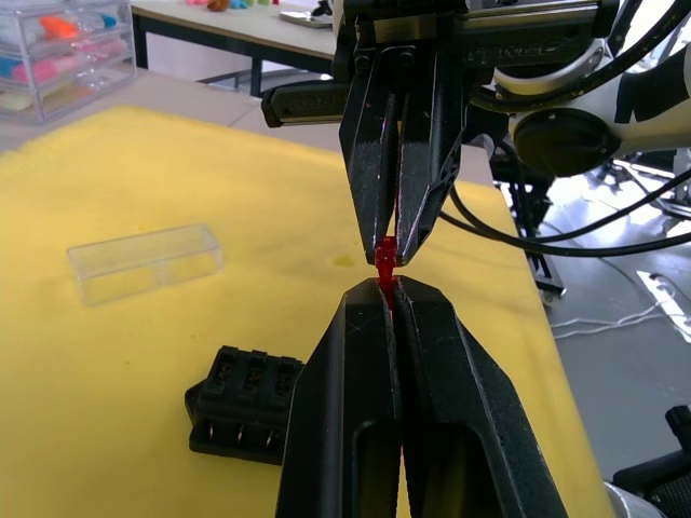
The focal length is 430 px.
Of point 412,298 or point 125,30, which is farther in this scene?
point 125,30

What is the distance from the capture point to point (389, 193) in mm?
101

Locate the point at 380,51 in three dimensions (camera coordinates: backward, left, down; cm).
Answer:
(-13.2, -1.0, -6.3)

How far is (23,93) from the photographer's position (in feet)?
1.555

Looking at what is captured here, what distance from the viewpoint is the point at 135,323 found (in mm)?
261

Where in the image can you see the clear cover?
(146, 261)

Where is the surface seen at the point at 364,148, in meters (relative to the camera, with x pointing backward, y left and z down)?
(-0.107, -0.004, -0.027)

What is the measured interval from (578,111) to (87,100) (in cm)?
60.9

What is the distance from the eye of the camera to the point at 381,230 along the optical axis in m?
0.100

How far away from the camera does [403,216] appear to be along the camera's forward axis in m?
0.094

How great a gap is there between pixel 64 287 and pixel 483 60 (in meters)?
0.281

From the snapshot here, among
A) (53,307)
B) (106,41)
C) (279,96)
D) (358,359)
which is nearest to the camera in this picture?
(358,359)

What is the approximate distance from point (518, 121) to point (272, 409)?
240 millimetres

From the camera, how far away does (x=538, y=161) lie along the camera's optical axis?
305mm

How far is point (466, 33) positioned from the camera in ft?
0.411

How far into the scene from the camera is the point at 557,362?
300 millimetres

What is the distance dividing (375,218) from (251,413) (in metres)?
0.138

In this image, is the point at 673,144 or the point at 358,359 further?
the point at 673,144
